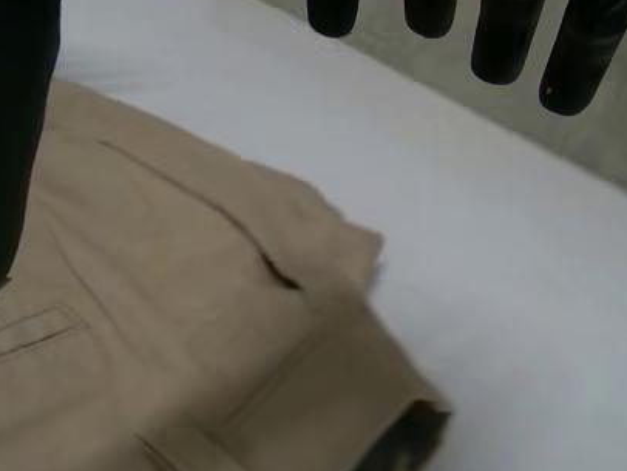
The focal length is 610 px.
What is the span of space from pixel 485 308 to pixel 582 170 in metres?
0.33

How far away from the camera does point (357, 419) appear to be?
256 millimetres

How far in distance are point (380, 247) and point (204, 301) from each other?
5.27 inches

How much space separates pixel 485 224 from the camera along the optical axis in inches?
18.00

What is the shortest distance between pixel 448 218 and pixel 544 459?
0.685 ft

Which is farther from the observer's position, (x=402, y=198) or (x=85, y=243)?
(x=402, y=198)

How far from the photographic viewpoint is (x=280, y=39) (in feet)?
2.42

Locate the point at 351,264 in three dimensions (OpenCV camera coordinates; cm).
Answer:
(2.2, 1.7, 35.5)

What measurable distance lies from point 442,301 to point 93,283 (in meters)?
0.20

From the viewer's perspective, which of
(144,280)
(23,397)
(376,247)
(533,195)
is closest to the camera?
(23,397)

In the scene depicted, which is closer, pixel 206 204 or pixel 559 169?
pixel 206 204

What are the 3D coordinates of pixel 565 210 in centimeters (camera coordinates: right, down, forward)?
(21.7, -2.1, 52.3)

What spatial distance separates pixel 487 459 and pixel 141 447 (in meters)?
0.15

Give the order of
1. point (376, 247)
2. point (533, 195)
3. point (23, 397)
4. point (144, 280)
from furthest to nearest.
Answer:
point (533, 195) > point (376, 247) > point (144, 280) > point (23, 397)

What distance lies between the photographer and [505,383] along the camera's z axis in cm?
31.5

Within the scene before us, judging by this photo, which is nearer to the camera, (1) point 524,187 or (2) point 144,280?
(2) point 144,280

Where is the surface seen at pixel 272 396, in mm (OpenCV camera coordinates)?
(-17, 68, 257)

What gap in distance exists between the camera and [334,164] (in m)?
0.48

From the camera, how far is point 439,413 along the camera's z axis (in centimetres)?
27.8

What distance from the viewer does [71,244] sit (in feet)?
1.03

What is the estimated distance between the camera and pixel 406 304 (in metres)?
0.35

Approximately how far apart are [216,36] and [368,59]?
0.20 meters

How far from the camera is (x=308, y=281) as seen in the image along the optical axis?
0.33 m
